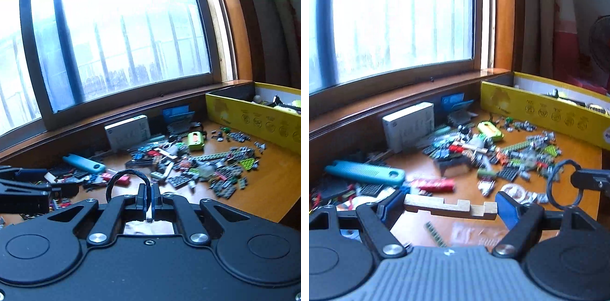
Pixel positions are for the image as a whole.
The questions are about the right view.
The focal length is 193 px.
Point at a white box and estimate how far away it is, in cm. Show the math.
Location: (409, 126)
Edge pixels: (404, 108), (416, 141)
Span in pixels = √((416 - 404)² + (141 - 108)²) = 35 px
Physical span ≈ 7.6 cm
Depth = focal length × physical span / span in pixels = 193 × 7.6 / 35 = 41.9 cm
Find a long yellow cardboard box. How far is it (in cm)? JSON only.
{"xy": [559, 112], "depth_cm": 46.1}
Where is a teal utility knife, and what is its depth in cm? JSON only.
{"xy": [365, 173], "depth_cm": 30.5}
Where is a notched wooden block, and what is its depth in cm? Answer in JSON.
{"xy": [450, 207], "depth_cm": 13.8}
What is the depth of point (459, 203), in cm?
14.0
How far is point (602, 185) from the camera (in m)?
0.137
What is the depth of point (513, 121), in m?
0.552
